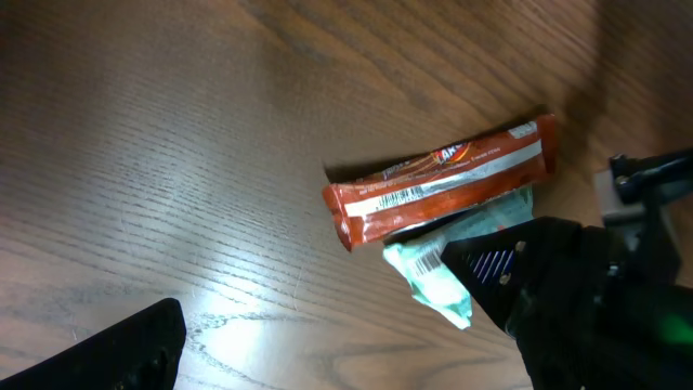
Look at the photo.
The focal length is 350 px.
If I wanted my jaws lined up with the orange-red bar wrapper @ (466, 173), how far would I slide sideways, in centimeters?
8.2 centimeters right
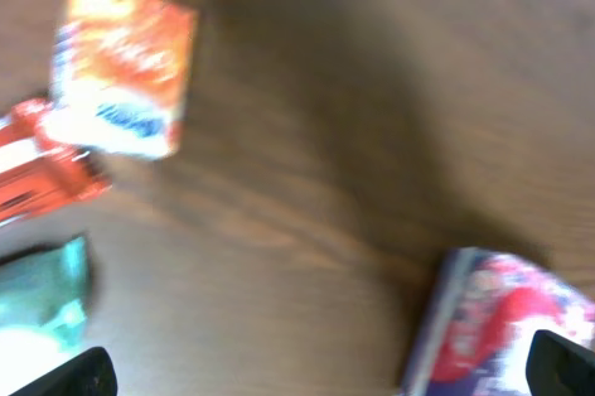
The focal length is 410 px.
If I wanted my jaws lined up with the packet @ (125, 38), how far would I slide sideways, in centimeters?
8.1 centimeters left
